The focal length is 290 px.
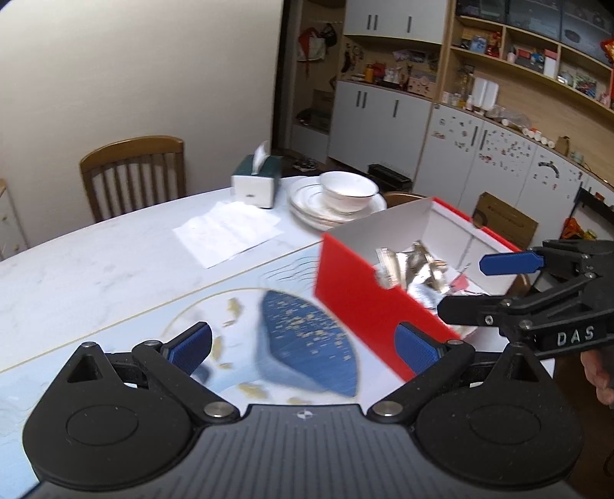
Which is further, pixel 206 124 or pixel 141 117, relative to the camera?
pixel 206 124

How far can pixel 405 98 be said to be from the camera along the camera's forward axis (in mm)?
1886

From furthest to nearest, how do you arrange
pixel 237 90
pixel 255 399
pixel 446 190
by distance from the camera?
pixel 446 190, pixel 237 90, pixel 255 399

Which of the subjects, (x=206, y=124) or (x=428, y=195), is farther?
(x=428, y=195)

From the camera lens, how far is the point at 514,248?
0.389m

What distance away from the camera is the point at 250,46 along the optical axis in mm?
1034

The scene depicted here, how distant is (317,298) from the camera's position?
41.2 centimetres

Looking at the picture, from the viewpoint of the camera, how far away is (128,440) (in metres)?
0.042

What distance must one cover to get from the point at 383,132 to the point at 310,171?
2.894ft

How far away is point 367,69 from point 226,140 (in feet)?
5.885

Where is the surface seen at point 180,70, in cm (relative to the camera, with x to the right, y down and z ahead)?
(-50.6, -76.1, 92.4)

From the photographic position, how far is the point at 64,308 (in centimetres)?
32.4

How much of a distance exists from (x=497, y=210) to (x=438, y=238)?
1442 mm

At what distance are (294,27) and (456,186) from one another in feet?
7.623

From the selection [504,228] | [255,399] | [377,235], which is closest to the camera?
[255,399]

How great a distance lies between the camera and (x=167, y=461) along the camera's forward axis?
0.040 metres

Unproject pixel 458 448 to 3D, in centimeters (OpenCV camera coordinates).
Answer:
(3.1, 3.9, 4.2)

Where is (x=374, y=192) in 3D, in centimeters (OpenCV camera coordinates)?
(13.3, -12.0, 52.6)

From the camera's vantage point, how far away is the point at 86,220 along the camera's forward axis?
3.212 ft

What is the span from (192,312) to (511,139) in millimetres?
1978

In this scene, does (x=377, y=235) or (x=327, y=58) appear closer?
(x=377, y=235)

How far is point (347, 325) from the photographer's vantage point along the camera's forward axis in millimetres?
372

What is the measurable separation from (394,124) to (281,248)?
79.28 inches
